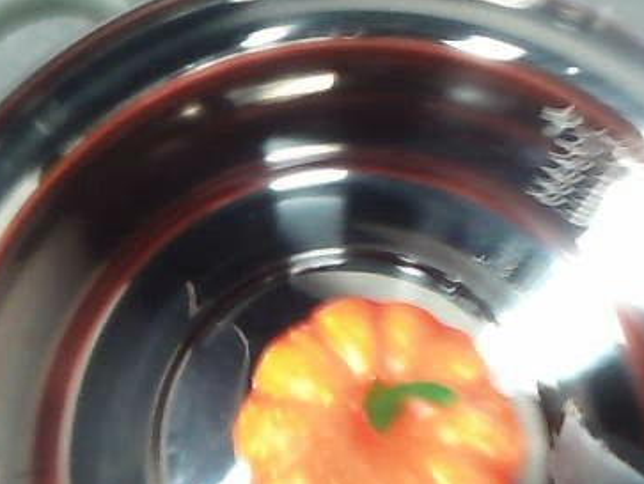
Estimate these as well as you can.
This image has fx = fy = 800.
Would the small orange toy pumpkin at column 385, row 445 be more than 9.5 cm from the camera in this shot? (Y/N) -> Y
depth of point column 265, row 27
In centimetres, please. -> 20.9 cm
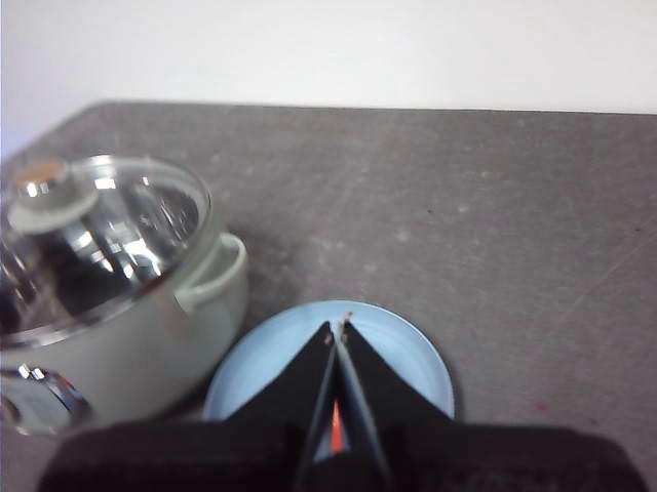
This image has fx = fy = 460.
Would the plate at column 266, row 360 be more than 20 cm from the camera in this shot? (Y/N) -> Y
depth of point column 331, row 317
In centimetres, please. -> 44.5 cm
